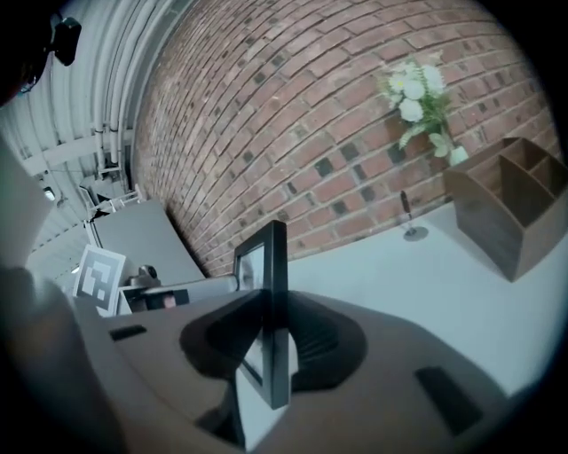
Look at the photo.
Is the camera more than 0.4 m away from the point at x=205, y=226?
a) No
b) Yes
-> b
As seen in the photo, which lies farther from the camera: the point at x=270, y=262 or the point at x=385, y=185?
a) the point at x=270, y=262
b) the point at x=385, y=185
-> b
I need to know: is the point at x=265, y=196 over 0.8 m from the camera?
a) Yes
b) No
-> b
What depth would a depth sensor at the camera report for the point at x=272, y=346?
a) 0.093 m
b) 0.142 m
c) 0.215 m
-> a
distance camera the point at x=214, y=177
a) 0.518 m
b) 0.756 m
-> a
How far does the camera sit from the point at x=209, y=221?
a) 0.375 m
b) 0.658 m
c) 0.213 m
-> b
